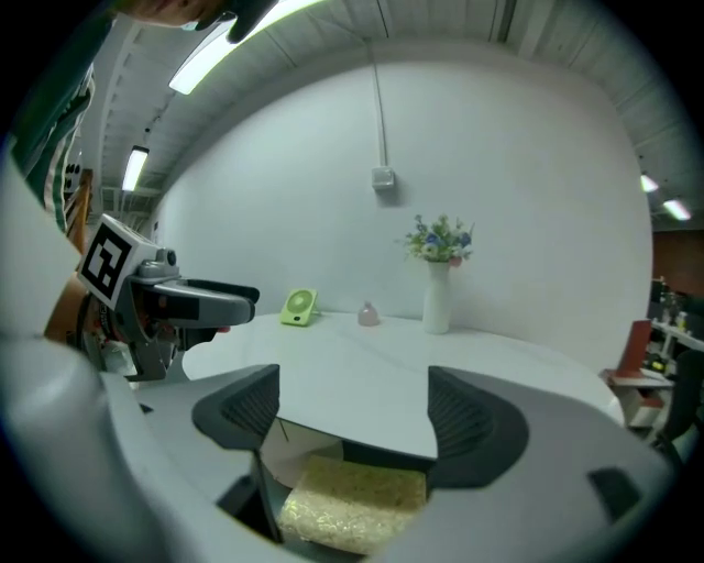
> The spot at 396,279 is how far from the camera?
Depth: 668 mm.
> Length of the straight line joining the spot at 395,188 and the spot at 406,196?
I'd say 57 mm.
> Tell me how far it is between the spot at 359,328 and the spot at 354,231.
Around 401 mm, point to point.
> Need depth of the spot at 406,196 from the camera.
Roughly 607 mm.
> Give me the direct distance from the spot at 250,209 to the spot at 446,384.
About 1178 mm apart.
